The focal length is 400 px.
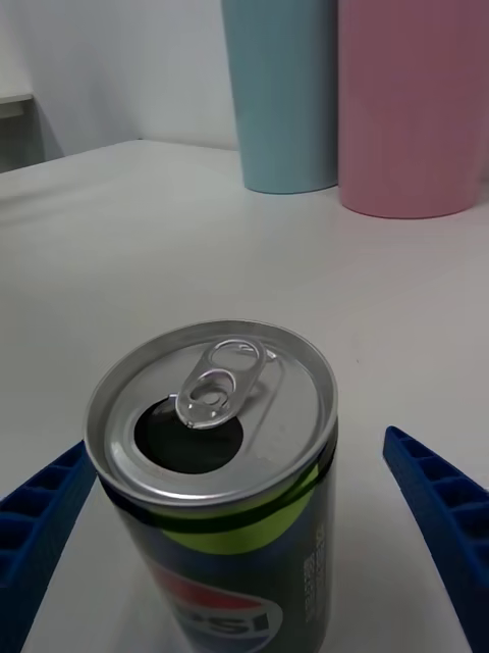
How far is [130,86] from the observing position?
93.6 centimetres

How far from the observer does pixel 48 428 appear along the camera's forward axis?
0.221 metres

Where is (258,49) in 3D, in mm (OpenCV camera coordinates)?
(19, -304, 430)

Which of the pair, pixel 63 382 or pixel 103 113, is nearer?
pixel 63 382

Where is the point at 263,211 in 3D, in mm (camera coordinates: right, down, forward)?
(27, -138, 471)

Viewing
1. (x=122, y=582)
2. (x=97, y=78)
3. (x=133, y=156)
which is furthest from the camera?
(x=97, y=78)

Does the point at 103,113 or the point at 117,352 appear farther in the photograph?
the point at 103,113

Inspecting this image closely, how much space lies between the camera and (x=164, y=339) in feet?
0.333

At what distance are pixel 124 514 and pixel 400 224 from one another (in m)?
0.397

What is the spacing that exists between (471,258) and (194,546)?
1.107 feet

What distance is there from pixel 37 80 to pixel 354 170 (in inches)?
53.76

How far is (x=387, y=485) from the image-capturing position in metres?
0.170

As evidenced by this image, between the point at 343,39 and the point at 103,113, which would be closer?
the point at 343,39

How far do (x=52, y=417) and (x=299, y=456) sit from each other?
0.199 meters

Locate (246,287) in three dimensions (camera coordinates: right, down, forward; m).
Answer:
(0.005, -0.034, 0.328)

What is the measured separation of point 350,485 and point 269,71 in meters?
0.442

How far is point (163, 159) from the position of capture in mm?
780

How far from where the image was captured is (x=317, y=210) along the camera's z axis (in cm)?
45.4

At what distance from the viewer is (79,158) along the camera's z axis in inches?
35.07

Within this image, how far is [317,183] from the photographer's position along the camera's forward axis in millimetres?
509

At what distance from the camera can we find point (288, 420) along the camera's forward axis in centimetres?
7.7

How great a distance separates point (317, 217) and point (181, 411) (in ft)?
1.285

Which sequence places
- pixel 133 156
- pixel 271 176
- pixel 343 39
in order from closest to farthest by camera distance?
pixel 343 39 → pixel 271 176 → pixel 133 156
